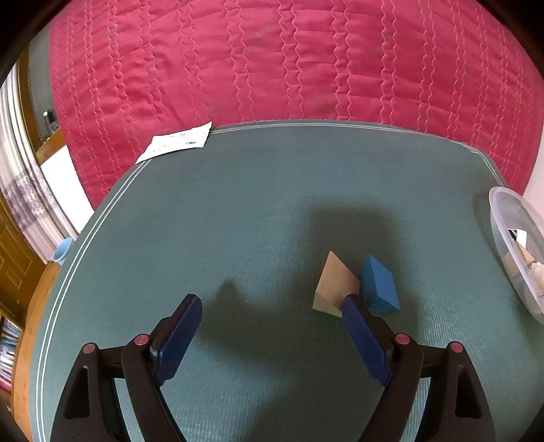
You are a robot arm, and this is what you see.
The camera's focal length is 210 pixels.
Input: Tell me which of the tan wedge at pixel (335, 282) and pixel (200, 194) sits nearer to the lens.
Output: the tan wedge at pixel (335, 282)
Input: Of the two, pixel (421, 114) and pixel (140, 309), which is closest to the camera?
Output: pixel (140, 309)
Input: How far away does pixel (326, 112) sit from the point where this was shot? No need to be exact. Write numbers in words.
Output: thirty-six centimetres
